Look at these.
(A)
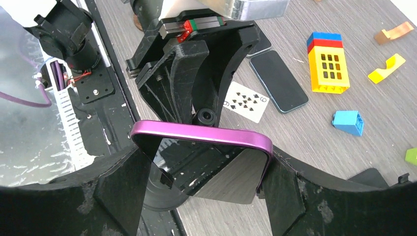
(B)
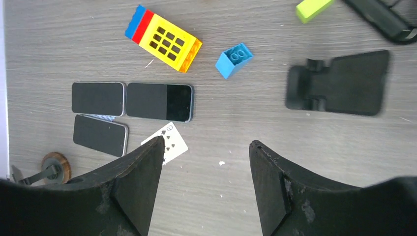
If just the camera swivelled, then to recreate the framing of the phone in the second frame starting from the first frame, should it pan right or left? right
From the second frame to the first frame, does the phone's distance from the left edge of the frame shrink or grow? grow
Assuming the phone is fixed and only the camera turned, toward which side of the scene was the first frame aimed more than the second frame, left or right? left
